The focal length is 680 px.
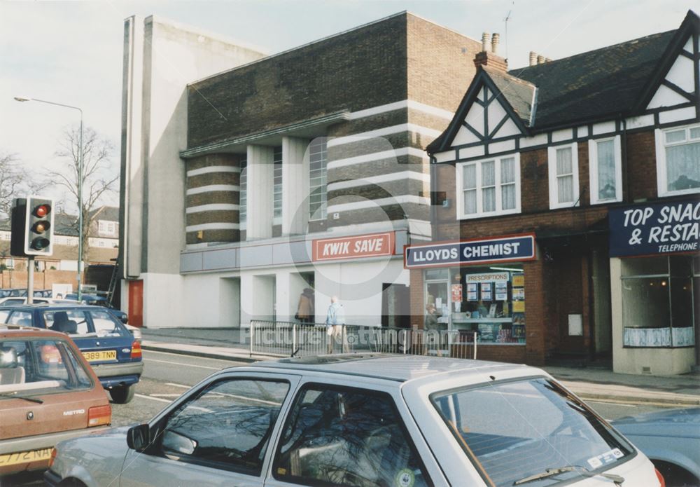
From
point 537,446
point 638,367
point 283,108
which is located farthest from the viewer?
point 283,108

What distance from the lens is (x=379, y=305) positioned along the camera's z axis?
85.2 ft

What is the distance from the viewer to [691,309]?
59.1 ft

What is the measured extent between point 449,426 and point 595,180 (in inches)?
719

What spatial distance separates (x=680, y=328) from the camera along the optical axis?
58.6 ft

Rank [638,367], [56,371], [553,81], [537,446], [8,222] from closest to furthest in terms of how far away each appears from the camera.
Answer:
[537,446], [56,371], [638,367], [553,81], [8,222]

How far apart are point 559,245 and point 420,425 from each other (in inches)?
721

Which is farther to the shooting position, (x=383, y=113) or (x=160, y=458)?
(x=383, y=113)

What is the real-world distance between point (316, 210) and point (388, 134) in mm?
5868

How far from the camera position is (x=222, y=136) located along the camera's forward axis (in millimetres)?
34031

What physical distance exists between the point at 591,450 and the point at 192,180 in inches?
1346

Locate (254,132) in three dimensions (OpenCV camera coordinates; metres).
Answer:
(-4.55, -5.30, 32.22)

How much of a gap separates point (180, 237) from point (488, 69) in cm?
1978

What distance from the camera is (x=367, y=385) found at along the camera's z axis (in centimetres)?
322

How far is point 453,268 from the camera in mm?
22250

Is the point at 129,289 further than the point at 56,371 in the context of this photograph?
Yes

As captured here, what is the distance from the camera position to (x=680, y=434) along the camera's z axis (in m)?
4.74

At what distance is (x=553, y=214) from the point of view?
20.4 metres

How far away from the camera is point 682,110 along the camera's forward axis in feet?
60.0

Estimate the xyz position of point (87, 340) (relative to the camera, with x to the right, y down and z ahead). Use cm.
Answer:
(-426, 157, 1096)

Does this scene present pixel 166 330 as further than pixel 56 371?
Yes

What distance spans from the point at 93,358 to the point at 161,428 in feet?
24.5

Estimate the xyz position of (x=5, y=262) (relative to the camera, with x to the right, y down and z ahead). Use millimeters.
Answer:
(-33718, 1852, 66250)
